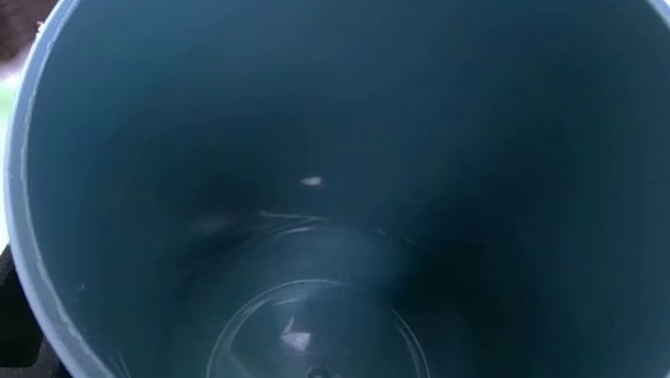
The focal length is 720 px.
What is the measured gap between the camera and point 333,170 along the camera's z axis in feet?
0.459

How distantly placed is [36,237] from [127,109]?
0.033m

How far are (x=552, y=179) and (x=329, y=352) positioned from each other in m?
0.068

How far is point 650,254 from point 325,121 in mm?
59

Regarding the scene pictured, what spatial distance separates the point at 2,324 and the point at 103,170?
0.077 ft

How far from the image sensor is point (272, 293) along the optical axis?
0.518 ft

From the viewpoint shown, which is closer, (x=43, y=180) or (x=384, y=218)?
(x=43, y=180)

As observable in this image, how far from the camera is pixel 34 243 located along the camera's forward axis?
0.209 feet

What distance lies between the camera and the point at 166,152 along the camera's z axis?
11.0 cm

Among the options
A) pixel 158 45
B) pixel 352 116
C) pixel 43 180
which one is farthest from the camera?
pixel 352 116

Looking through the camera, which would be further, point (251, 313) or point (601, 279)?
point (251, 313)

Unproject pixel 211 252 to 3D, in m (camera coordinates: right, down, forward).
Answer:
(-0.025, 0.013, 0.144)

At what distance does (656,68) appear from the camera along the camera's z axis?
8.4 centimetres

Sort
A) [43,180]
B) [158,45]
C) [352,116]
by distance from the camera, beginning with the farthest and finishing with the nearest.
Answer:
[352,116], [158,45], [43,180]

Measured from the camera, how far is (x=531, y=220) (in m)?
0.115

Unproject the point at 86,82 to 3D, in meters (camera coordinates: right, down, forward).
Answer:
(-0.030, -0.013, 0.082)

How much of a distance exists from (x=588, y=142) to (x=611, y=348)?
2.8 cm

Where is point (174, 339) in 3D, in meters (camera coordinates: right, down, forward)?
(-0.032, 0.030, 0.140)

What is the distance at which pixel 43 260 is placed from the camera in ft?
0.208

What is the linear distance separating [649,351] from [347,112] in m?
0.066

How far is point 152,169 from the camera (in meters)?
0.108

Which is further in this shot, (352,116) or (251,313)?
(251,313)

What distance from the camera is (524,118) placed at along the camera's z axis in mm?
109
